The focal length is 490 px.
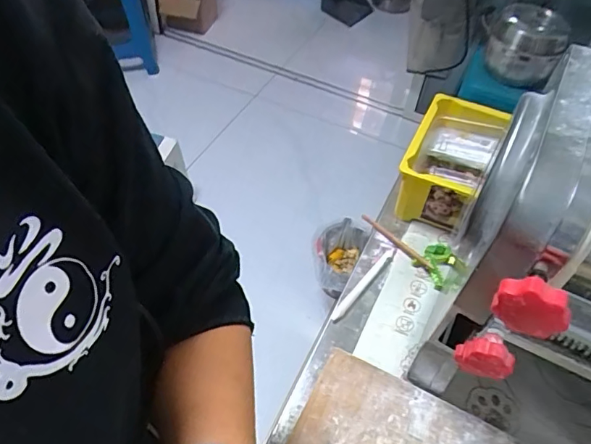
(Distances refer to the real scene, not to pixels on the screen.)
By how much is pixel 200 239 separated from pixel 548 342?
0.320m

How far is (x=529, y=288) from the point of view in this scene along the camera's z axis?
0.302 meters

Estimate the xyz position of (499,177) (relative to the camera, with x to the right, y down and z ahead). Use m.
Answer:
(0.150, -0.033, 0.359)

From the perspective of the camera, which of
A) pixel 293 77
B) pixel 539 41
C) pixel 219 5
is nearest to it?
pixel 539 41

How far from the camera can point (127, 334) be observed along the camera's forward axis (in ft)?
0.822

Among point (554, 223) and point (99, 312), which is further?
point (554, 223)

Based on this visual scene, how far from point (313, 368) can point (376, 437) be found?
11.4cm

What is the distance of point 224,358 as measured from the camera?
0.318 meters

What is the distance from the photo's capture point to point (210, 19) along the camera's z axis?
6.581 feet

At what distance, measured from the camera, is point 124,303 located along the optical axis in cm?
24.1

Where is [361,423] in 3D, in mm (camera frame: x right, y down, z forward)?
(67, 206, 498)

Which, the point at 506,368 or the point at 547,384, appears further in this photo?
the point at 547,384

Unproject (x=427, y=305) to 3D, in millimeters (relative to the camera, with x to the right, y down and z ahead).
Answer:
(173, 110, 637)

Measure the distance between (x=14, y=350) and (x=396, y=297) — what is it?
1.700ft

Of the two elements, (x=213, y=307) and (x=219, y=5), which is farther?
(x=219, y=5)

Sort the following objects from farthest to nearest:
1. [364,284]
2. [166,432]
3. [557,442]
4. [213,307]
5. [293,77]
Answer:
[293,77], [364,284], [557,442], [213,307], [166,432]

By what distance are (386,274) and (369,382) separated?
0.179 metres

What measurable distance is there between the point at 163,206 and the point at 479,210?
0.240 m

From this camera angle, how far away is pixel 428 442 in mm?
493

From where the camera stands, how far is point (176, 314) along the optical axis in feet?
1.034

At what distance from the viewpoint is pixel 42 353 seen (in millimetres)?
197

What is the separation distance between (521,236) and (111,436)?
0.273 meters

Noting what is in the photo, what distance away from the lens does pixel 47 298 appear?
200 mm
